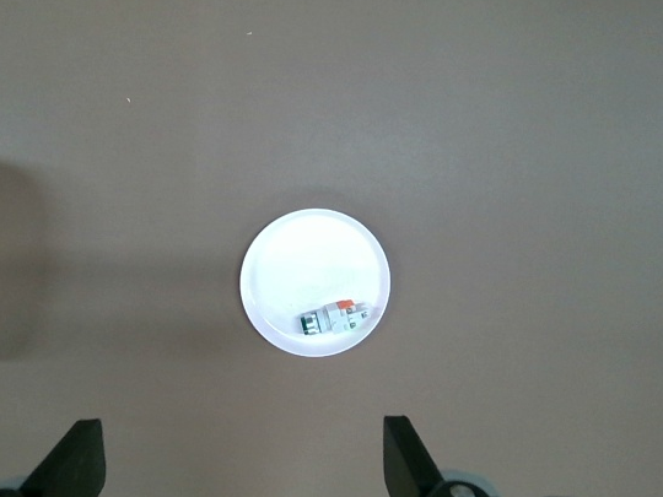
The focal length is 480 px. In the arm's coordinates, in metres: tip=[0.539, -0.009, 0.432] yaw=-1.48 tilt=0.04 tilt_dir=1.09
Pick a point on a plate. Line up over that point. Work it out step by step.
Plate: at (303, 264)
Going straight down, the gripper lands at: (274, 267)
Offset right in the image ≈ 0.037 m
Offset up in the image ≈ 0.004 m
Image right, in the arm's axes = (cos(yaw), sin(yaw)) = (cos(-1.48), sin(-1.48)) = (0.091, -0.996)
Image up, in the arm's axes = (-sin(yaw), cos(yaw)) = (0.996, 0.091)
Move = offset right × image right + offset up × image up = 0.037 × (0.091, -0.996) + 0.004 × (0.996, 0.091) = (0.007, -0.036) m
New position = tip + move = (0.539, -0.009) + (0.007, -0.036) = (0.546, -0.045) m
Distance to move = √(0.007² + (-0.036)²) = 0.037 m
Lined up already (within 0.02 m)? 0.037 ≥ 0.02, so no
